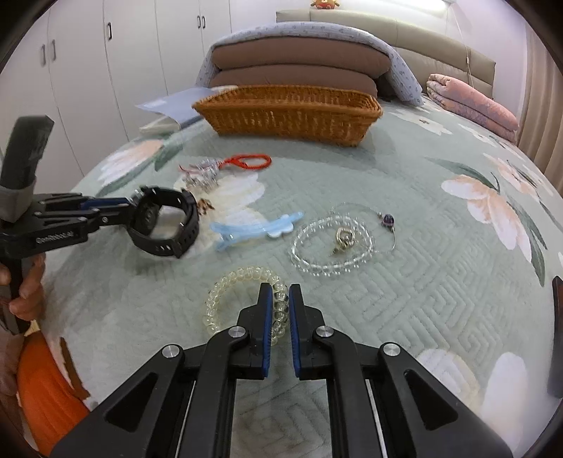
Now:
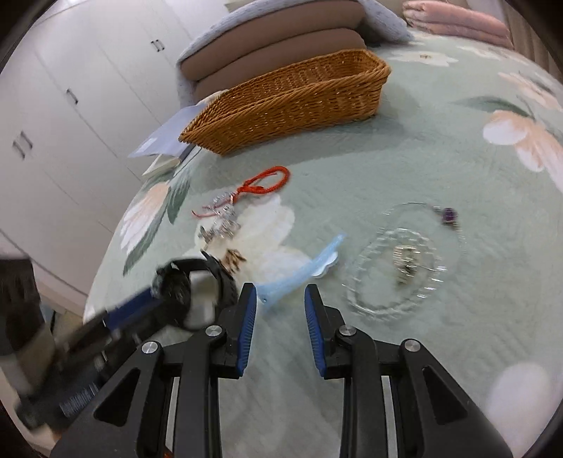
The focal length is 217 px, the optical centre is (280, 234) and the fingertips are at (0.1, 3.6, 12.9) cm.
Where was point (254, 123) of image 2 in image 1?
[257, 117]
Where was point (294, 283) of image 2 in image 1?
[251, 234]
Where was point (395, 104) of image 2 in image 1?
[376, 143]
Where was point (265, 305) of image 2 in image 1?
[225, 243]
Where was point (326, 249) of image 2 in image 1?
[283, 218]
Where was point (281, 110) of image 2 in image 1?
[284, 114]
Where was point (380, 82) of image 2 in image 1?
[370, 120]
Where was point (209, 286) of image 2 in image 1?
[175, 219]
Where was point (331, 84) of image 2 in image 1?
[331, 108]
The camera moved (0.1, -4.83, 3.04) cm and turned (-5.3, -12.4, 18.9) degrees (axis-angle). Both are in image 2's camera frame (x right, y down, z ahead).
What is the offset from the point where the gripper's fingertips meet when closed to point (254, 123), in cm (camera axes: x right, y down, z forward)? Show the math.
Match in image 1: (257, 117)
Lens distortion: too large to triangulate
Estimated depth ≈ 23.3 cm
Right of the camera ≈ -3.1 cm
Down from the camera ≈ -13.2 cm
From the fingertips = (right, down, depth) − fingertips = (-3.1, -13.2, 23.3) − (0.1, 3.6, 12.9) = (-3.2, -16.8, 10.4) cm
Between the fingers? no
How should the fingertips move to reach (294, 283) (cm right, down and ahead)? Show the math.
Match in image 1: (251, 234)
Lens distortion: small
With the camera's turn undone = (251, 234) rotated by (5.3, 12.4, -18.9) degrees = (296, 216)
Parallax in y = 216 − 283 = -67 px
Pixels from centre = 216 − 234 = -18 px
Depth = (focal length × move down − pixels from centre × move ahead) / parallax = (217 × (-4.83) − (-18) × 3.04) / (-67) = (-1048.11 − (-54.72)) / (-67) = -993.39 / (-67) = 14.8 cm
Right of the camera = (x − centre x) × depth / focal length = (294 − 280) × 14.8 / 217 = 1.0 cm
Down from the camera = (y − centre y) × depth / focal length = (283 − 234) × 14.8 / 217 = 3.3 cm
From the fingertips = (right, down, depth) − fingertips = (1.0, 3.3, 14.8) − (0.1, 3.6, 12.9) = (0.9, -0.3, 1.9) cm
Between the fingers? no
